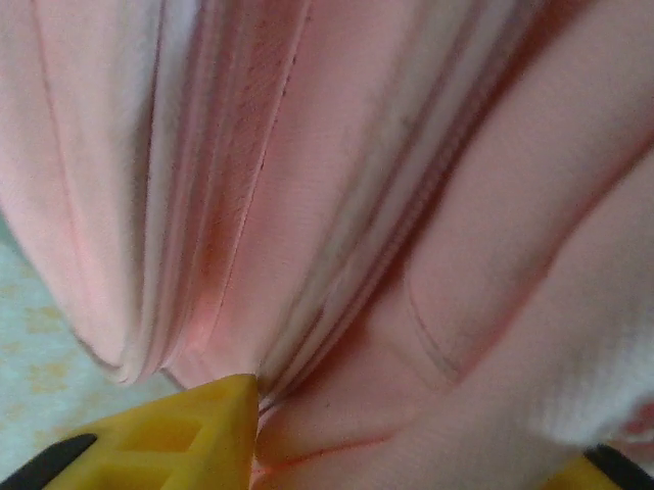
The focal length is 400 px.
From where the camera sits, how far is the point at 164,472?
59 millimetres

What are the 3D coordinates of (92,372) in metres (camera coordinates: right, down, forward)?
(-0.378, 0.206, 0.626)

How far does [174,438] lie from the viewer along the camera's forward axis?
0.240ft

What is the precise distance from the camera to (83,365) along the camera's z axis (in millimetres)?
624

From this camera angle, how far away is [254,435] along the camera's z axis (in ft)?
0.289

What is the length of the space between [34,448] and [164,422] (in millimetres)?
671

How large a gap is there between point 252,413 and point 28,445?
0.668 meters

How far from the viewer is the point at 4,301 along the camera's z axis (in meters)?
0.616

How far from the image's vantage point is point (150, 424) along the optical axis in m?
0.070

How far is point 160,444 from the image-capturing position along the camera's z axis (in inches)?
2.86

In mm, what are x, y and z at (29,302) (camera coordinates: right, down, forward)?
(-481, 97, 630)

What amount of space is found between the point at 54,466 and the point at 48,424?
678 millimetres

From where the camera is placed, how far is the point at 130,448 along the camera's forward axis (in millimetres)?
63

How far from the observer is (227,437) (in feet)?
0.224

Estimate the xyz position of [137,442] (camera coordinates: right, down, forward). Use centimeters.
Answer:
(-3.2, 3.4, 6.6)
